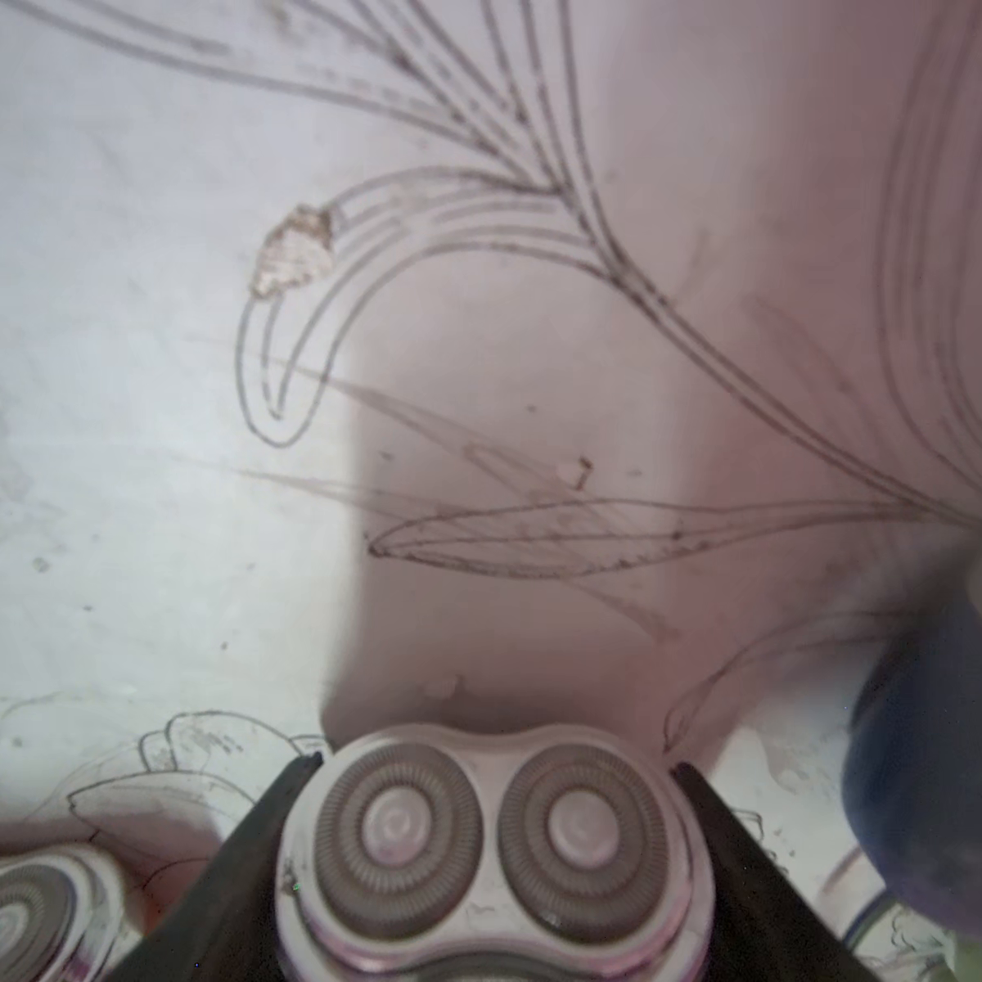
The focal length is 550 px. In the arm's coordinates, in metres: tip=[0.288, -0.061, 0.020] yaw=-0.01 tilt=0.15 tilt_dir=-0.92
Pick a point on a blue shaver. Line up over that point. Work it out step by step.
Blue shaver: pixel (488, 841)
Spot straight below the gripper: (490, 740)
Gap right in the picture ≈ -0.002 m
Gap up in the picture ≈ 0.026 m, ignoring height (the point only appears below the landing spot because of the viewpoint)
Picture right, in the arm's axes = (cos(yaw), sin(yaw)) = (cos(-0.01), sin(-0.01)) = (1.000, -0.010)
Picture up, in the arm's axes = (-sin(yaw), cos(yaw)) = (0.010, 1.000)
Move = gap right · picture right + gap up · picture up = -0.002 · (1.000, -0.010) + 0.026 · (0.010, 1.000) = (-0.002, 0.026) m
Goal = tip + move = (0.288, -0.061) + (-0.002, 0.026) = (0.286, -0.035) m
Length of the move = √((-0.002)² + 0.026²) = 0.026 m
Lined up before moving (within 0.02 m)? 0.026 ≥ 0.02, so no
